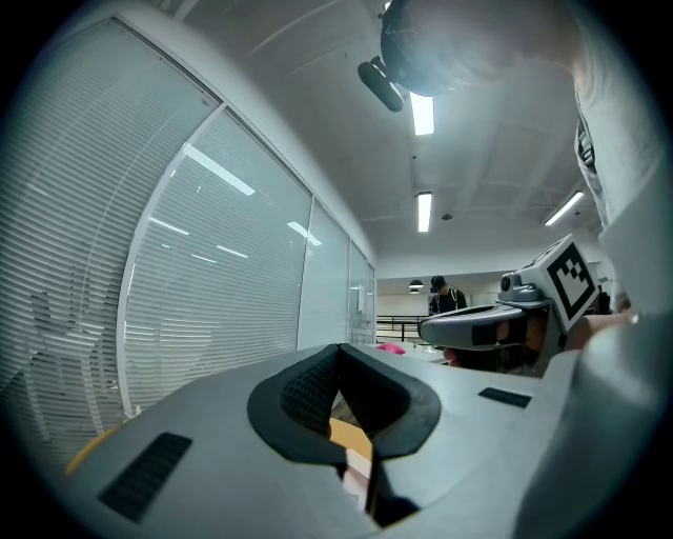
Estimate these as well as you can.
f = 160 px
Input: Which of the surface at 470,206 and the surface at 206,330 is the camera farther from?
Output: surface at 470,206
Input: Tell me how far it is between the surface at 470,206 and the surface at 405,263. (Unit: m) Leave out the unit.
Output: 2.27
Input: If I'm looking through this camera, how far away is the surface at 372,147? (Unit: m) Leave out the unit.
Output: 2.15
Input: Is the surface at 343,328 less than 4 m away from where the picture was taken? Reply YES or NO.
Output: YES.
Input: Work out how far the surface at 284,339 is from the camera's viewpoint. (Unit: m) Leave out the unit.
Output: 1.11
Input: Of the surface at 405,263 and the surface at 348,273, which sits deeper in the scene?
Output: surface at 405,263
